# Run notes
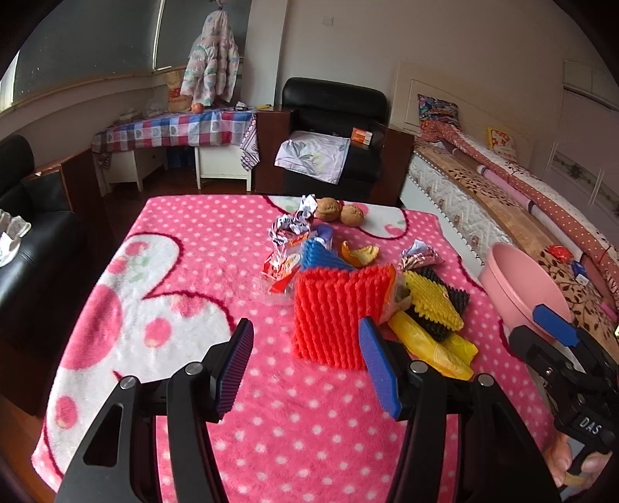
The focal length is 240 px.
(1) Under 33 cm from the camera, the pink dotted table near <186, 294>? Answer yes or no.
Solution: Yes
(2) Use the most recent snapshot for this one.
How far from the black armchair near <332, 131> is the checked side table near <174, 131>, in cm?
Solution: ~107.0 cm
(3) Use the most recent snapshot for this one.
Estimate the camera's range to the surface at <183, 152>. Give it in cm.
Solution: ~166.3 cm
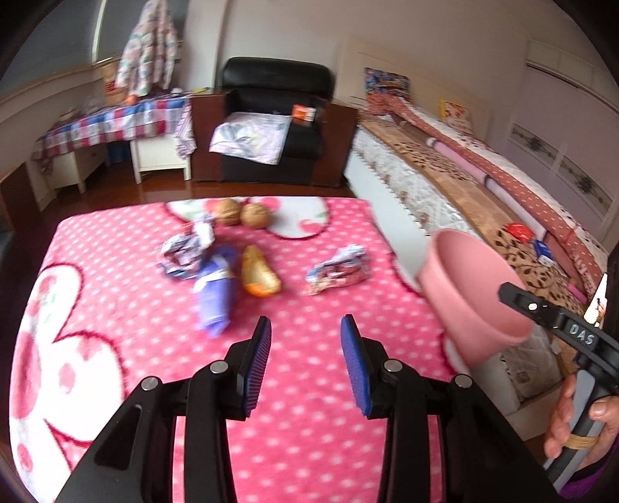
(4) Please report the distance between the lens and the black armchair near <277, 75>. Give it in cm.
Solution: ~128.3 cm
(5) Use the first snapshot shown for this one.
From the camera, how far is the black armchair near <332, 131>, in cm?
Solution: ~151.4 cm
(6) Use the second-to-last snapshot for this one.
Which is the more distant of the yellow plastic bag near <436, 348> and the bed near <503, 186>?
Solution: The bed
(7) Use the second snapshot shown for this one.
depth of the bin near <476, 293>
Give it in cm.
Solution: ~38.0 cm
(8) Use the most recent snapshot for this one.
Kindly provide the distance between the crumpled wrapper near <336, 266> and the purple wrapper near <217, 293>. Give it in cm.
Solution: ~12.9 cm
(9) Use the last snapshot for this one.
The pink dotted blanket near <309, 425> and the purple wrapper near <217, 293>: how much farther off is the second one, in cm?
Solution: ~3.8 cm
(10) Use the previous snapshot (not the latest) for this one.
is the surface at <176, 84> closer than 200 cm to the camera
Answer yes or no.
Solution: Yes
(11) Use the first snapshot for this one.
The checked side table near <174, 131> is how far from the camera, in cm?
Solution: ~112.8 cm
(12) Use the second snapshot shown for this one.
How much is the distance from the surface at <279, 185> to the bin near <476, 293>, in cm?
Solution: ~121.7 cm
